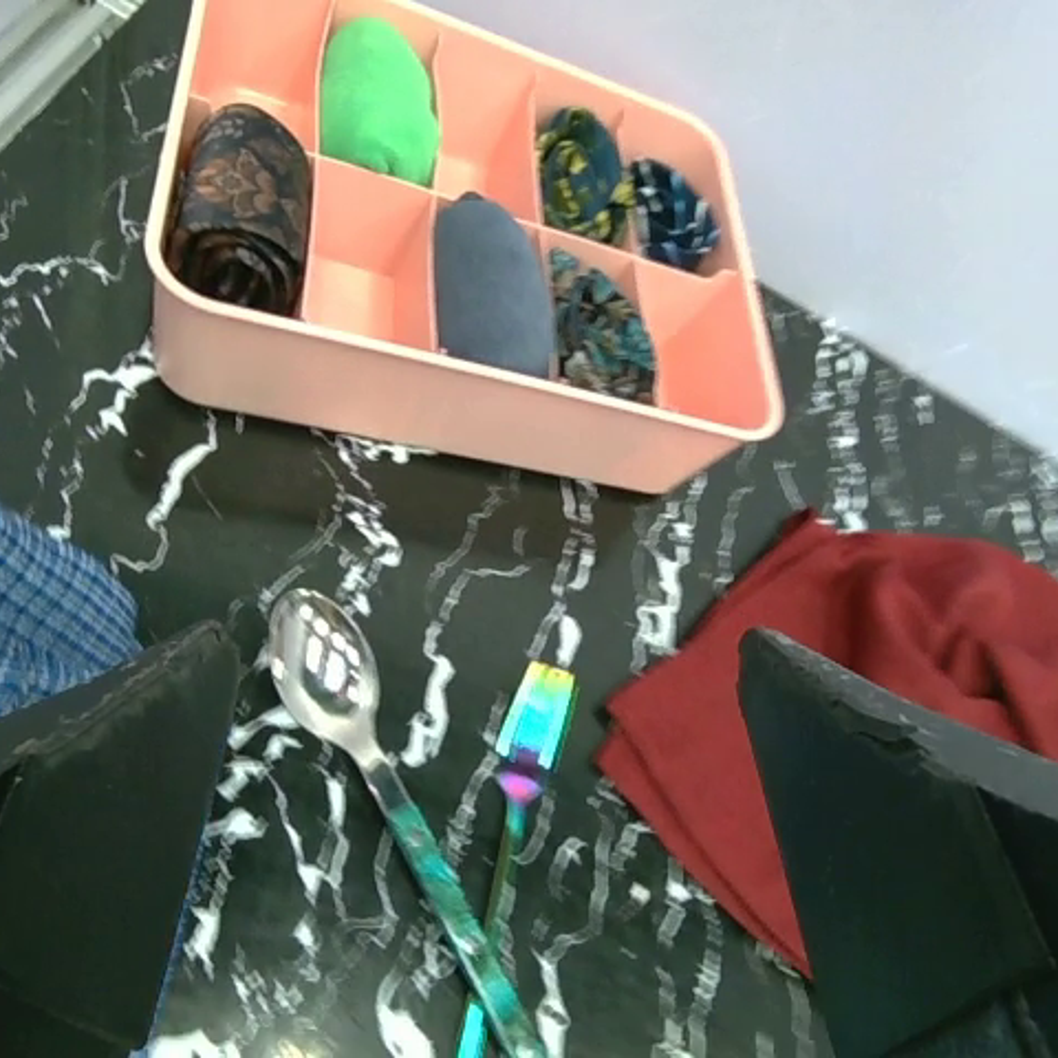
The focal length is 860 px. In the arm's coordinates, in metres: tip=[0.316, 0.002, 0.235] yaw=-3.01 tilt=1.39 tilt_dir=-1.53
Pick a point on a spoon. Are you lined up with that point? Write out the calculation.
Spoon: at (320, 660)
Where the gripper would land if it went straight down: (257, 842)
Gap right in the picture ≈ 0.011 m
Gap up in the picture ≈ 0.068 m
Picture right, in the arm's axes = (cos(yaw), sin(yaw)) = (cos(-3.01), sin(-3.01)) = (-0.991, -0.131)
Picture up, in the arm's axes = (-sin(yaw), cos(yaw)) = (0.131, -0.991)
Move = gap right × picture right + gap up × picture up = 0.011 × (-0.991, -0.131) + 0.068 × (0.131, -0.991) = (-0.002, -0.069) m
New position = tip + move = (0.316, 0.002) + (-0.002, -0.069) = (0.314, -0.067) m
Distance to move = √((-0.002)² + (-0.069)²) = 0.069 m
Lined up (within 0.02 m)? 0.069 ≥ 0.02, so no
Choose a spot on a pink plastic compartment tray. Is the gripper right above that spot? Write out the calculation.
Pink plastic compartment tray: at (360, 369)
Where the gripper would land if it went straight down: (257, 842)
Gap right in the picture ≈ 0.005 m
Gap up in the picture ≈ 0.183 m
Picture right, in the arm's axes = (cos(yaw), sin(yaw)) = (cos(-3.01), sin(-3.01)) = (-0.991, -0.131)
Picture up, in the arm's axes = (-sin(yaw), cos(yaw)) = (0.131, -0.991)
Move = gap right × picture right + gap up × picture up = 0.005 × (-0.991, -0.131) + 0.183 × (0.131, -0.991) = (0.019, -0.182) m
New position = tip + move = (0.316, 0.002) + (0.019, -0.182) = (0.335, -0.180) m
Distance to move = √(0.019² + (-0.182)²) = 0.183 m
Lined up (within 0.02 m)? 0.183 ≥ 0.02, so no
